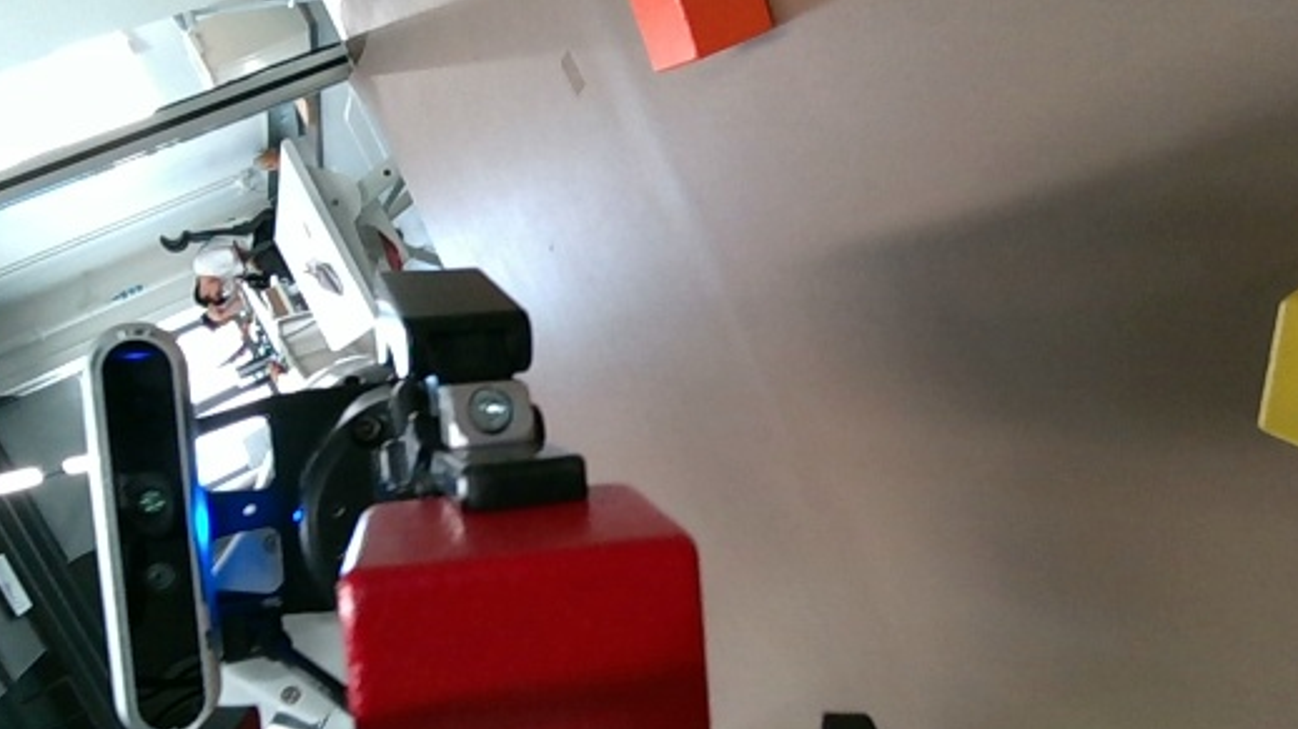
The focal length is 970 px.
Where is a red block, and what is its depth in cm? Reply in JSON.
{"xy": [527, 687], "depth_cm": 20.6}
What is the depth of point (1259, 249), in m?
0.322
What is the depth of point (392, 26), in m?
1.074
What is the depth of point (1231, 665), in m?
0.413
